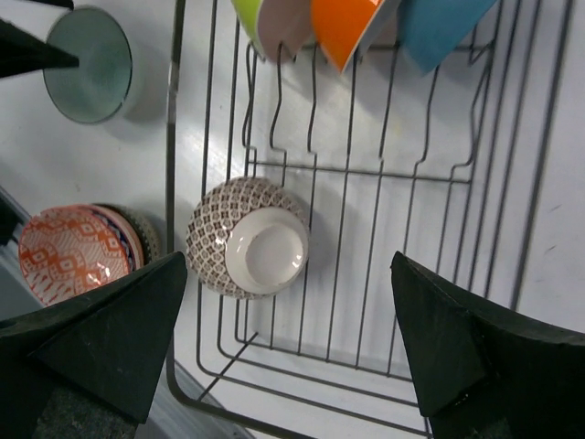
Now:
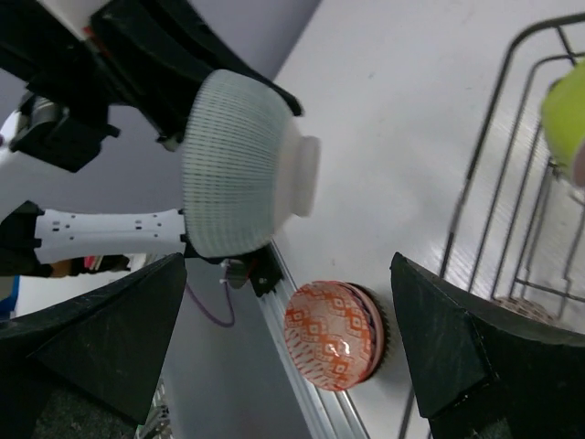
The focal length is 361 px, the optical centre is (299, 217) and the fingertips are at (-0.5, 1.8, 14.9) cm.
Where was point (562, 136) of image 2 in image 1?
[244, 3]
